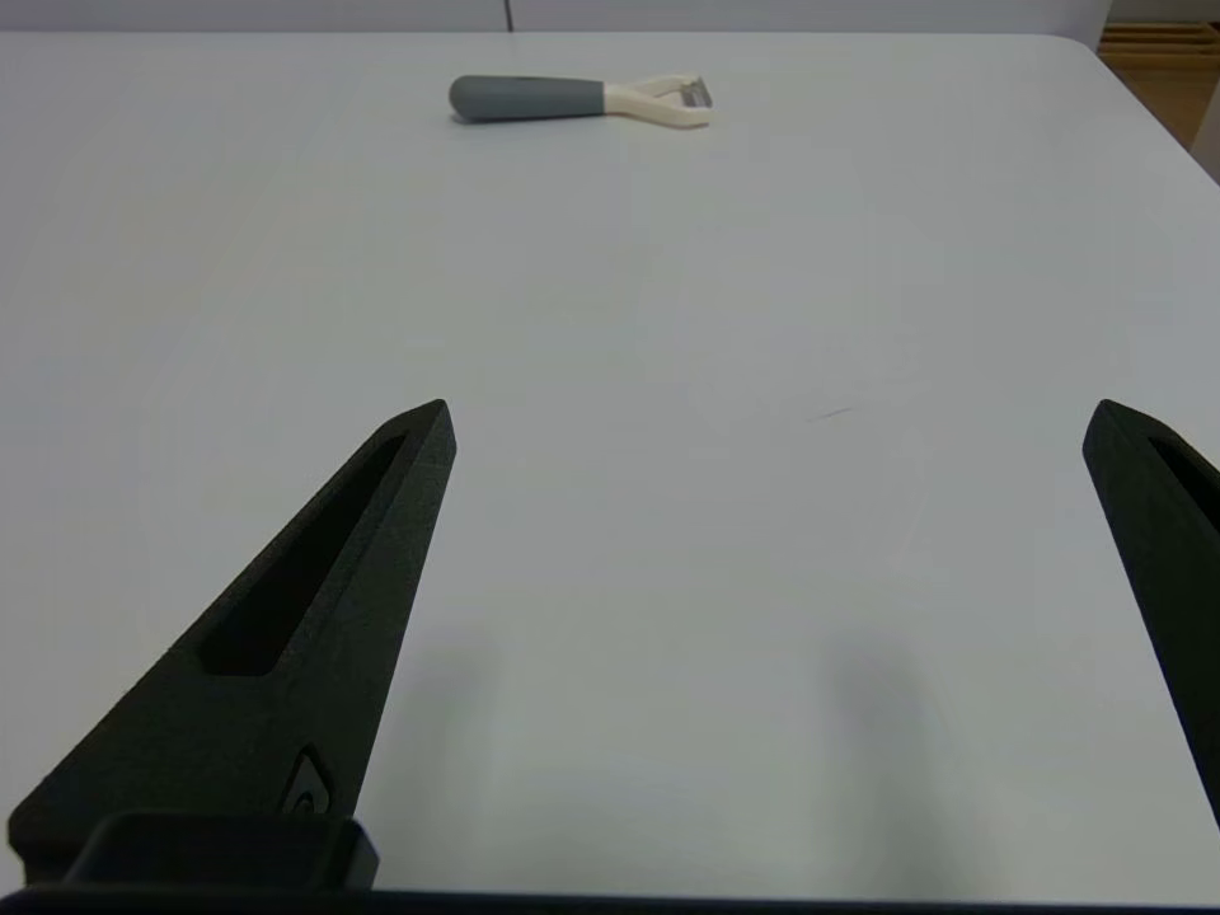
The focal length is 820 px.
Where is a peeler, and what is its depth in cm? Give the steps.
Pixel: (664, 99)
Endpoints: (451, 101), (711, 101)
Size in pixels = 711 - 451 = 260 px
Actual size ~ 14.9 cm
Depth = focal length * actual size / size in pixels = 820 * 14.9 / 260 = 47.0 cm
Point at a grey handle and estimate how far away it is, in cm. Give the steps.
Pixel: (488, 97)
Endpoints: (450, 97), (603, 97)
Size in pixels = 603 - 450 = 153 px
Actual size ~ 8.5 cm
Depth = focal length * actual size / size in pixels = 820 * 8.5 / 153 = 45.6 cm
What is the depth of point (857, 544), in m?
0.242
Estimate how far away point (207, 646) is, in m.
0.083
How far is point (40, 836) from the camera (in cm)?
6.5
